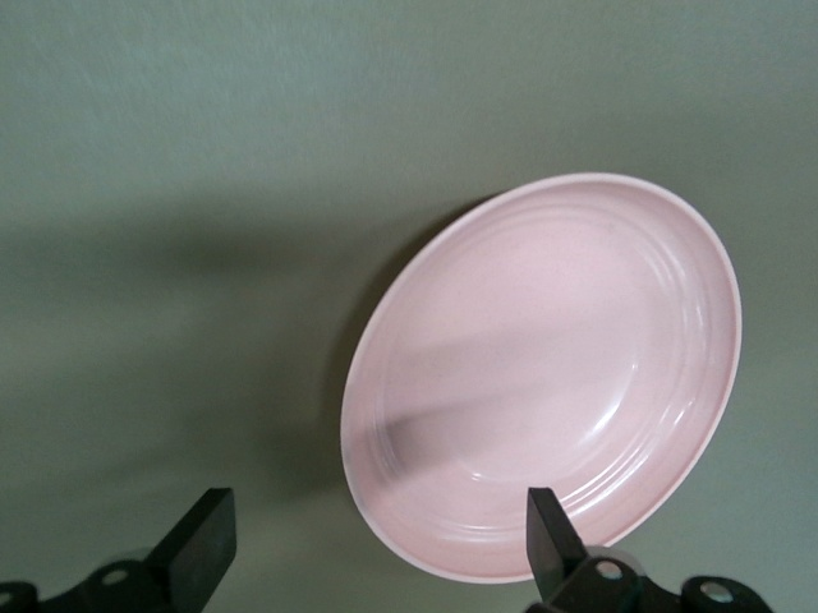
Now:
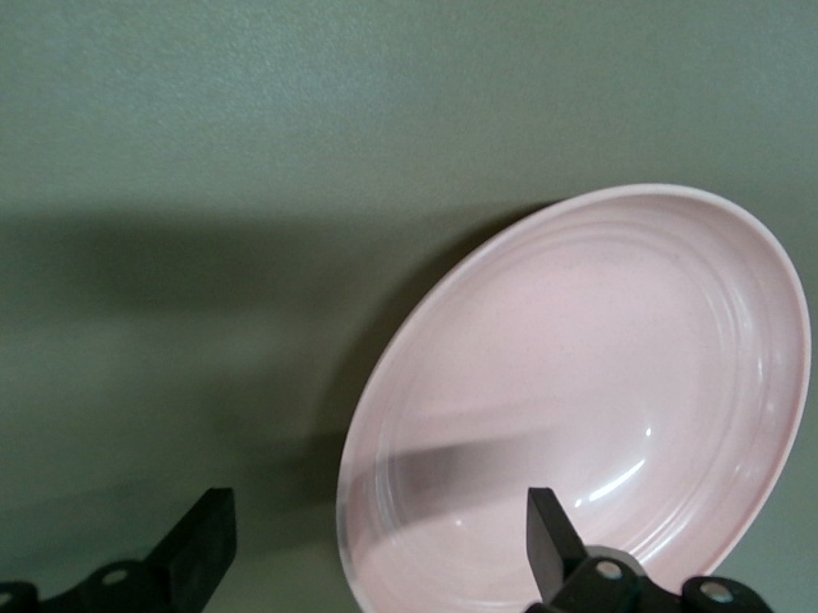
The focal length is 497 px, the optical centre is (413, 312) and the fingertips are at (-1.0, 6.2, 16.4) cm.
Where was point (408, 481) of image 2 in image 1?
[405, 437]
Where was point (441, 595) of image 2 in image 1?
[444, 523]
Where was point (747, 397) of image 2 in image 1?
[693, 338]
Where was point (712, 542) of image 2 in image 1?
[677, 462]
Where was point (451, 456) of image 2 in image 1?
[441, 415]
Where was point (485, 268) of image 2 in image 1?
[440, 257]
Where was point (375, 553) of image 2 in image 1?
[383, 493]
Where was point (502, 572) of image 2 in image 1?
[496, 502]
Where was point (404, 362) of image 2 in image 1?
[384, 338]
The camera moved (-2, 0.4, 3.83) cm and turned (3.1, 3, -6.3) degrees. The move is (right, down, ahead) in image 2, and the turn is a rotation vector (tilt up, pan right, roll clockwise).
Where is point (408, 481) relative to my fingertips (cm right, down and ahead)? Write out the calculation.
Same point in image 1: (405, 437)
Lens distortion: small
Without the rotation = (405, 437) rotated by (-3.1, -3, 6.3) degrees = (363, 463)
Parallax in x = 363 - 408 = -45 px
Pixels from centre = 363 - 413 = -50 px
Depth = (focal length × move right - pixels from centre × move ahead) / parallax = (497 × (-2) - (-50) × 3.83) / (-45) = (-994 - (-191.5)) / (-45) = -802.5 / (-45) = 17.8 cm
Right of the camera = (x - centre x) × depth / focal length = (408 - 413) × 17.8 / 497 = -0.2 cm
Down from the camera = (y - centre y) × depth / focal length = (481 - 312) × 17.8 / 497 = 6.1 cm
Offset = (right, down, depth) - fingertips = (-0.2, 6.1, 17.8) - (-1.0, 6.2, 16.4) = (0.8, -0.1, 1.4) cm
Would closing now pinch that exact spot? maybe
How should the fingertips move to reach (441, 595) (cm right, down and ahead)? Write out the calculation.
Same point in image 1: (444, 523)
Lens distortion: small
Without the rotation = (444, 523) rotated by (-3.1, -3, 6.3) degrees = (393, 556)
Parallax in x = 393 - 441 = -48 px
Pixels from centre = 393 - 413 = -20 px
Depth = (focal length × move right - pixels from centre × move ahead) / parallax = (497 × (-2) - (-20) × 3.83) / (-48) = (-994 - (-76.6)) / (-48) = -917.4 / (-48) = 19.1 cm
Right of the camera = (x - centre x) × depth / focal length = (441 - 413) × 19.1 / 497 = 1.1 cm
Down from the camera = (y - centre y) × depth / focal length = (595 - 312) × 19.1 / 497 = 10.9 cm
Offset = (right, down, depth) - fingertips = (1.1, 10.9, 19.1) - (-1.0, 6.2, 16.4) = (2.1, 4.7, 2.7) cm
Would closing now pinch that exact spot? no
